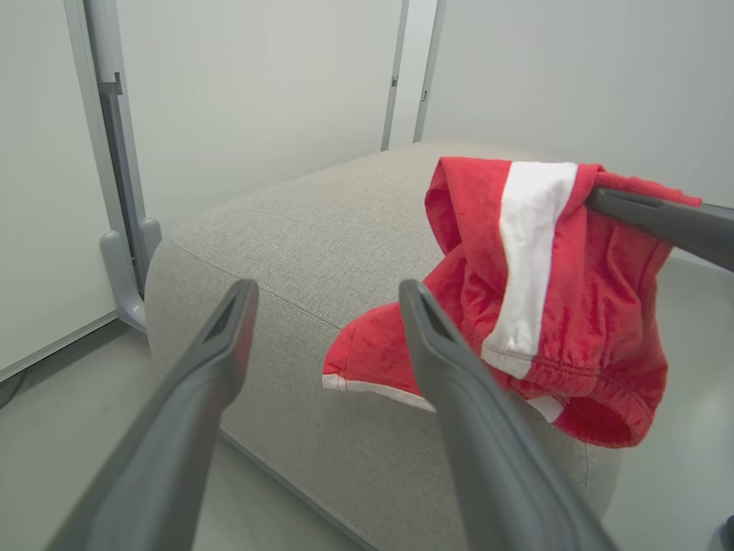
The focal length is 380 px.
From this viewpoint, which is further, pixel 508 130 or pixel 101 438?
pixel 508 130

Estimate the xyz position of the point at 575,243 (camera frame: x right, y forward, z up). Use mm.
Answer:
(94, 174, 14)

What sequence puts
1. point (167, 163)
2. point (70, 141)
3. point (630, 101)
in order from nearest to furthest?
point (70, 141) < point (167, 163) < point (630, 101)

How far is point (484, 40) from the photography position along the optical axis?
116.2cm

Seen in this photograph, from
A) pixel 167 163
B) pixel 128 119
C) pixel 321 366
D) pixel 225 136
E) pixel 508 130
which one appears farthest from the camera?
pixel 508 130

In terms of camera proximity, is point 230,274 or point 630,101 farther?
point 630,101

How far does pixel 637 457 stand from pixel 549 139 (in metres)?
0.939

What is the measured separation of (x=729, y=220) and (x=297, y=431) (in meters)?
0.355

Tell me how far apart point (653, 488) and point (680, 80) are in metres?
1.034

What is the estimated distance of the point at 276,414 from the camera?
1.246 ft

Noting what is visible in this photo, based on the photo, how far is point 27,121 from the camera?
46.1cm

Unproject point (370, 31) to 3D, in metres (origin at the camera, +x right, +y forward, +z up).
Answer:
(0.011, 1.125, 0.758)

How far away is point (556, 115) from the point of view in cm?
116.9

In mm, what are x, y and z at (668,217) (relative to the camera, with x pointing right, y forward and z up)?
(125, 158, 24)

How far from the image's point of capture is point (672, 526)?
0.547 m

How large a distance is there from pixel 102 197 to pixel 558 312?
2.297 ft

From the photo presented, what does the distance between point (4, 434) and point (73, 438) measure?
111mm

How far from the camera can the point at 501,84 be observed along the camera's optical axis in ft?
3.922

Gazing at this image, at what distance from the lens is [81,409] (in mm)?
587

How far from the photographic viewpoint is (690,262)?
132.1 cm

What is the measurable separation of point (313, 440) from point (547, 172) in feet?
1.013

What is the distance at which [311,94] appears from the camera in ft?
3.257

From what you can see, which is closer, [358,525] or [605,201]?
[605,201]
